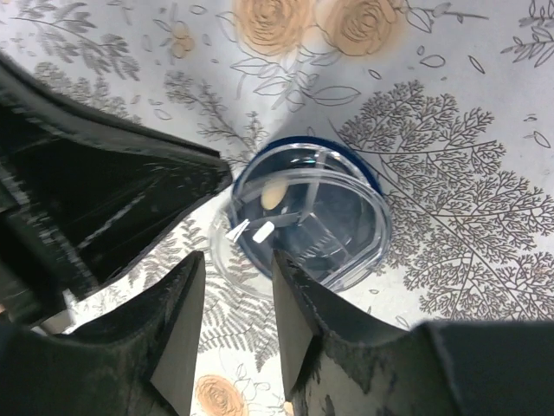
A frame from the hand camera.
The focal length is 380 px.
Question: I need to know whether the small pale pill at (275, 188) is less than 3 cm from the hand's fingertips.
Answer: nope

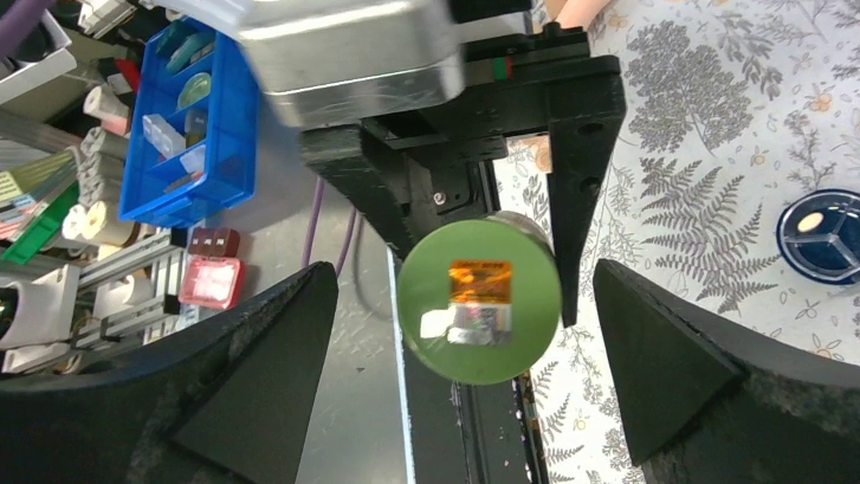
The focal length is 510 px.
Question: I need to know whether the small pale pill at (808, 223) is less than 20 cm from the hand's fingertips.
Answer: nope

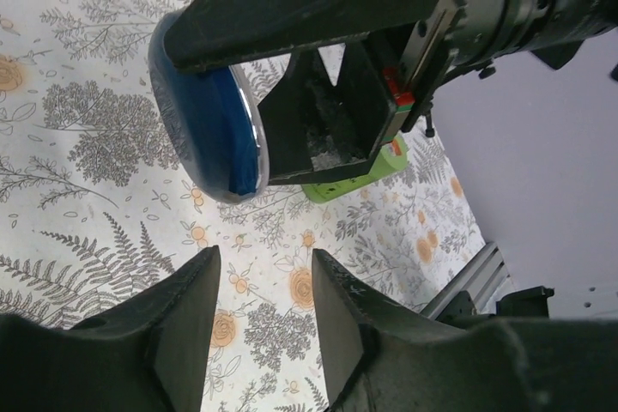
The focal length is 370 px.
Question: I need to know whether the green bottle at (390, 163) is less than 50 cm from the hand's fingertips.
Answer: yep

